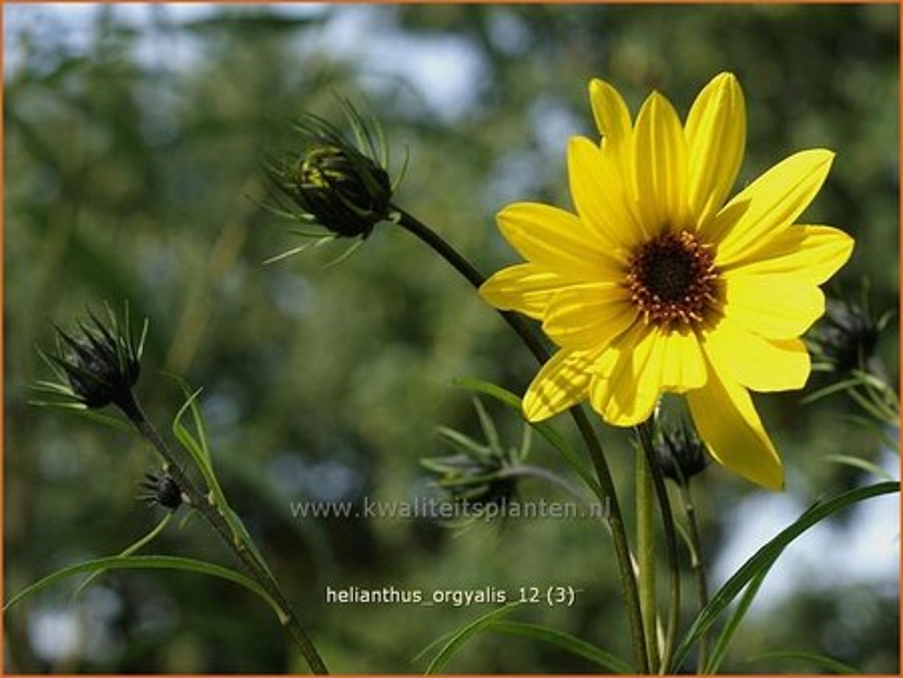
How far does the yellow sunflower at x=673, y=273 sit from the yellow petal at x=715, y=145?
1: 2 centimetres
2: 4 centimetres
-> 1
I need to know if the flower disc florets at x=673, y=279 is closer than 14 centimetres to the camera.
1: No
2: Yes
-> 1
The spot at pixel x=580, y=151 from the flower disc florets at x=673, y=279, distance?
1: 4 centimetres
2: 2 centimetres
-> 2
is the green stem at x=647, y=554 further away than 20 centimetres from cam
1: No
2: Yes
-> 2
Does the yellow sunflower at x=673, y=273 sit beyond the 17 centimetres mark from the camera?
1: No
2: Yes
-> 2
